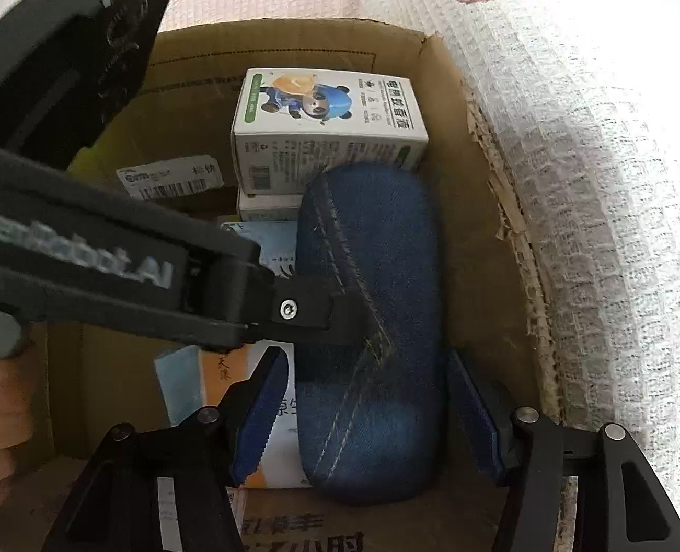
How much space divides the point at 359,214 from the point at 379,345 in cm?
5.0

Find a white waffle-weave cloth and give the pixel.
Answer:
(600, 237)

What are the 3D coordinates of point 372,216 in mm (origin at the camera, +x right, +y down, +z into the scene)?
(12, -23, 121)

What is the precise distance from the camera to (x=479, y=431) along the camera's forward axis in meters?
0.07

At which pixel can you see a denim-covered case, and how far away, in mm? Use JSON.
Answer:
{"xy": [403, 288], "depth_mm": 118}

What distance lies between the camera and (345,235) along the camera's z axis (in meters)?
0.12

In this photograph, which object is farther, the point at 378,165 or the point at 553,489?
the point at 378,165

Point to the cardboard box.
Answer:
(474, 206)

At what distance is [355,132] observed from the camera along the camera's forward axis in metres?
0.11

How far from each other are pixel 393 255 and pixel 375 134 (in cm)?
4.8

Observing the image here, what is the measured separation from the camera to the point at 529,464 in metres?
0.05

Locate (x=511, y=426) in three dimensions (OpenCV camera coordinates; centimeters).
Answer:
(4.3, 3.9, 6.7)

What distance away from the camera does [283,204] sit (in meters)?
0.14

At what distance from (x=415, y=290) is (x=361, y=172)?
2.02 inches

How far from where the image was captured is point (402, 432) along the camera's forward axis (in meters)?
0.11

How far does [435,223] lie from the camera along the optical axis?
0.13 meters

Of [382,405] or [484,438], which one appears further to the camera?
[382,405]

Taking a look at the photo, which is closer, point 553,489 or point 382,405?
point 553,489

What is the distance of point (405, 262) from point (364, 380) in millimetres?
47

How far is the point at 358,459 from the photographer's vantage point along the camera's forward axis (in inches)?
4.33
